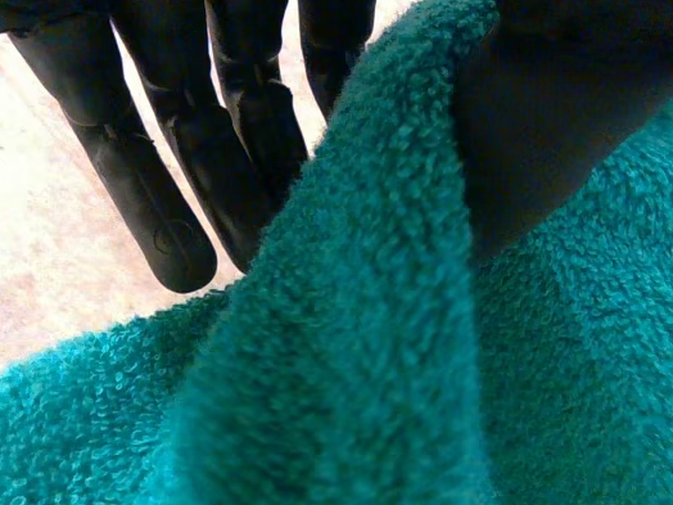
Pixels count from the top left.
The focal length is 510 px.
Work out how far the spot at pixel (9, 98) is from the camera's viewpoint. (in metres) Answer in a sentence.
The spot at pixel (9, 98) lies at roughly 0.590 m from the camera.
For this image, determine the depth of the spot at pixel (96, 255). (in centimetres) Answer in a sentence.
In camera coordinates, the spot at pixel (96, 255) has a depth of 58.9 cm.
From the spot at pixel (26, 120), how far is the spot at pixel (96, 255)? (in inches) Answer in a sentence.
In the real scene, the spot at pixel (26, 120) and the spot at pixel (96, 255) are separated by 7.2 in, point to point.
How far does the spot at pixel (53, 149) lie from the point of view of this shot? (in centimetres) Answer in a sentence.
The camera is separated from the spot at pixel (53, 149) by 59.6 cm.
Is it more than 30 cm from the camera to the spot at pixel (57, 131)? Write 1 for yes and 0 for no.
1
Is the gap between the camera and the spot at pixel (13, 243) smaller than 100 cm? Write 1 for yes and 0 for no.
1
